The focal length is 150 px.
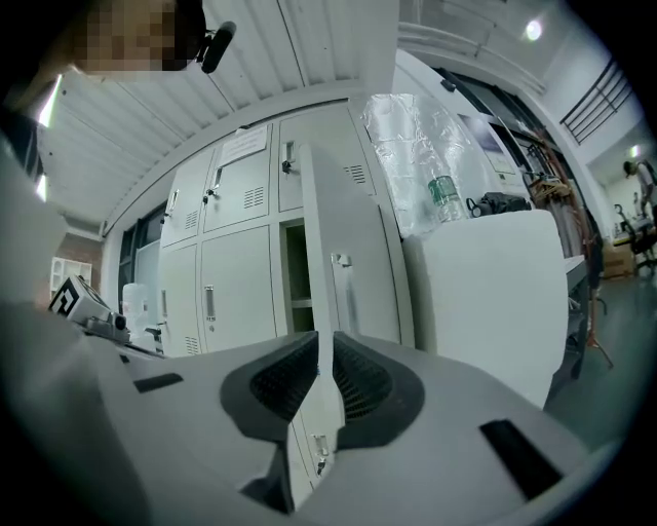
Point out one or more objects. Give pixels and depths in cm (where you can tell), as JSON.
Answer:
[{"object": "door", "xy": [345, 276]}, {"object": "bottle", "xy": [442, 196], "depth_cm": 29.9}]

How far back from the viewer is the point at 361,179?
38.2 centimetres

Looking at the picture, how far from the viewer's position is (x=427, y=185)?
0.344 metres

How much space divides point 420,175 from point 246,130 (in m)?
0.689

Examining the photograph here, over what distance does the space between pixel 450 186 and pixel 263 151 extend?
22.80 inches

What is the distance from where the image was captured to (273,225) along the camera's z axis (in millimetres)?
400

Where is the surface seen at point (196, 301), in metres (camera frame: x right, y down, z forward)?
(-0.421, 0.140, 0.406)

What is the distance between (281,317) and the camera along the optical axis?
0.356 metres

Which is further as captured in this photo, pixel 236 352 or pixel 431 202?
pixel 431 202

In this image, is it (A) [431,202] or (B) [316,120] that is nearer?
(A) [431,202]

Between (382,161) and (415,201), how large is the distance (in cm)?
15.0

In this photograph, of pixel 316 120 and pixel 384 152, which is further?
pixel 316 120

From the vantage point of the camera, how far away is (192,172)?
524 millimetres

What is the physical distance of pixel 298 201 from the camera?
0.401m

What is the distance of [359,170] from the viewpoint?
1.274 ft

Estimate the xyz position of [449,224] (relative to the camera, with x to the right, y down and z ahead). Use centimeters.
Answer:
(25.4, -7.0, 26.8)

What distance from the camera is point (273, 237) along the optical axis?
39.4cm

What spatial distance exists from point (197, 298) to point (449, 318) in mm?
673
